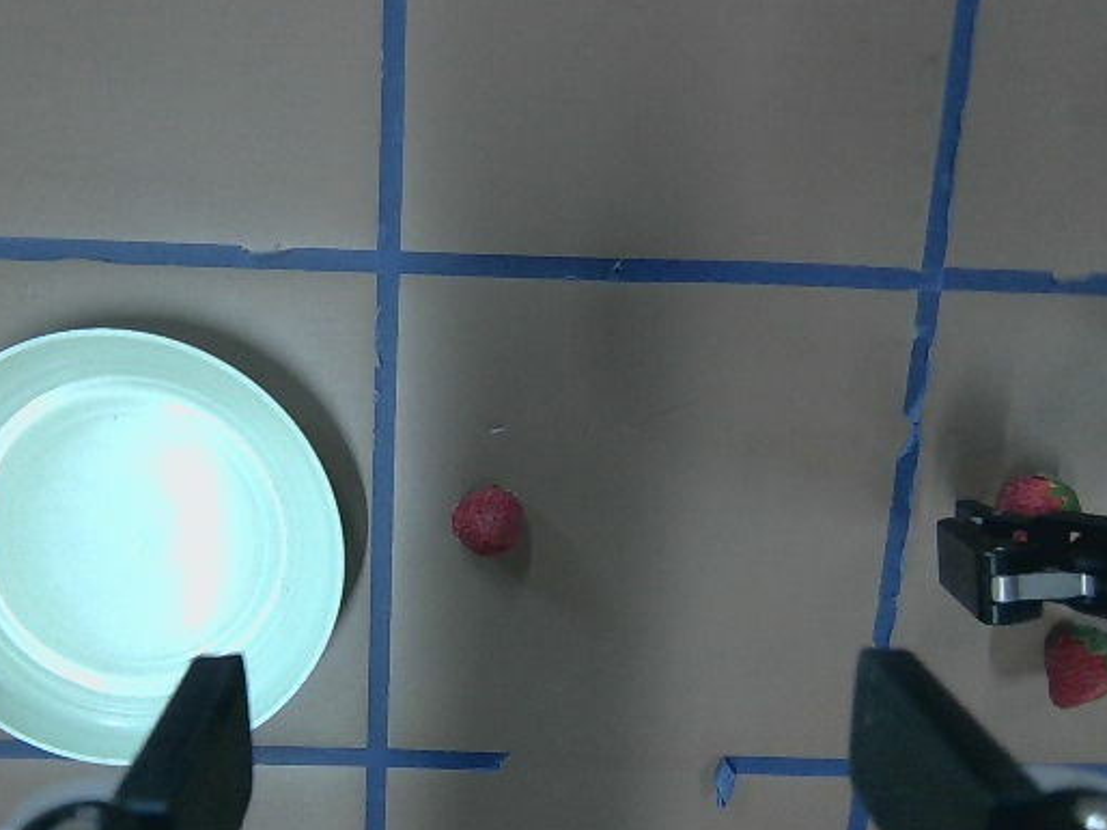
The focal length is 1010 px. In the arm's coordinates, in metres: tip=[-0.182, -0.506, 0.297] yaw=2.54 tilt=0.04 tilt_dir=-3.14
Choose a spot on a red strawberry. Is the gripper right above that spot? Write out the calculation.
Red strawberry: at (489, 516)
Spot straight below the gripper: (493, 403)
Offset right in the image ≈ -0.003 m
Offset up in the image ≈ -0.047 m
Image right, in the arm's axes = (cos(yaw), sin(yaw)) = (cos(2.54), sin(2.54)) = (-0.824, 0.566)
Image up, in the arm's axes = (-sin(yaw), cos(yaw)) = (-0.566, -0.824)
Move = offset right × image right + offset up × image up = -0.003 × (-0.824, 0.566) + (-0.047) × (-0.566, -0.824) = (0.029, 0.037) m
Target = tip + move = (-0.182, -0.506) + (0.029, 0.037) = (-0.153, -0.469) m
Distance to move = √(0.029² + 0.037²) = 0.047 m
Lined up (within 0.02 m)? 0.047 ≥ 0.02, so no
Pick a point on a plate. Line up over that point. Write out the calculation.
Plate: at (110, 514)
Spot straight below the gripper: (493, 403)
Offset right in the image ≈ -0.173 m
Offset up in the image ≈ -0.047 m
Image right, in the arm's axes = (cos(yaw), sin(yaw)) = (cos(2.54), sin(2.54)) = (-0.824, 0.566)
Image up, in the arm's axes = (-sin(yaw), cos(yaw)) = (-0.566, -0.824)
Move = offset right × image right + offset up × image up = -0.173 × (-0.824, 0.566) + (-0.047) × (-0.566, -0.824) = (0.169, -0.059) m
Target = tip + move = (-0.182, -0.506) + (0.169, -0.059) = (-0.013, -0.565) m
Distance to move = √(0.169² + (-0.059)²) = 0.179 m
Lined up already (within 0.02 m)? 0.179 ≥ 0.02, so no
